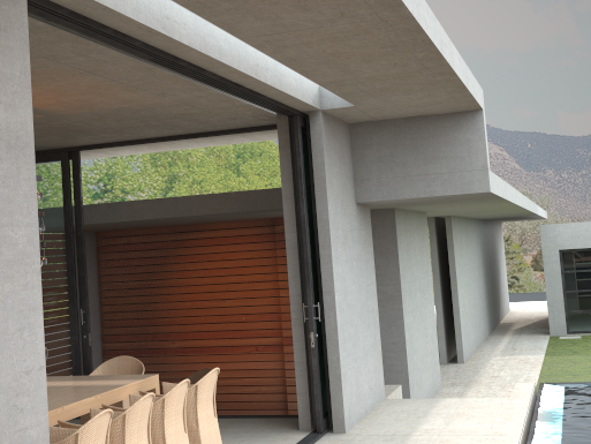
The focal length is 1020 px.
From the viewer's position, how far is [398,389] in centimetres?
1355

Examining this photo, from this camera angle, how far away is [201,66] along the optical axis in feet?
24.8

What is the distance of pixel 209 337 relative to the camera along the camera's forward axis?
51.0ft

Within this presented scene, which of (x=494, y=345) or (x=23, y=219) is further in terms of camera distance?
(x=494, y=345)

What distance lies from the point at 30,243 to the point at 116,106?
15.8 ft

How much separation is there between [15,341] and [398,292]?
10.5m

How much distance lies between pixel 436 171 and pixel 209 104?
128 inches

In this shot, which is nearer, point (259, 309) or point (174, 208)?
point (174, 208)

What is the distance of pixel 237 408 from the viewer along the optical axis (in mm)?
15437

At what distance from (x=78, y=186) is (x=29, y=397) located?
7896 mm

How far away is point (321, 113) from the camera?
10.6m

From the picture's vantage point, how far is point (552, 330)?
26.6 m

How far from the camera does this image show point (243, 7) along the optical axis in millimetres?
5854

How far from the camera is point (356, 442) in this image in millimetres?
9956

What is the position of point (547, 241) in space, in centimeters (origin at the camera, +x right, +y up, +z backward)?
(632, -46, -2668)

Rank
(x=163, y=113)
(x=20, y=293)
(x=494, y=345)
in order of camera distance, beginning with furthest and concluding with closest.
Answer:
1. (x=494, y=345)
2. (x=163, y=113)
3. (x=20, y=293)

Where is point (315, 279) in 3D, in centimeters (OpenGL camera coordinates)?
(19, -59, -1066)

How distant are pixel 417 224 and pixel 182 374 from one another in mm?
4419

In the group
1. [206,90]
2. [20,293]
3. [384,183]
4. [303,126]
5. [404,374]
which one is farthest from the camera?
[404,374]

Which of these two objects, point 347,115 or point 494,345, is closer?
point 347,115

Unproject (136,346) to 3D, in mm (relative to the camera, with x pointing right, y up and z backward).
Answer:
(-2484, -1943, -15862)

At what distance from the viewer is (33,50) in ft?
21.3

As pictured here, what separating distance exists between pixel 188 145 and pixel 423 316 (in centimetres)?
533
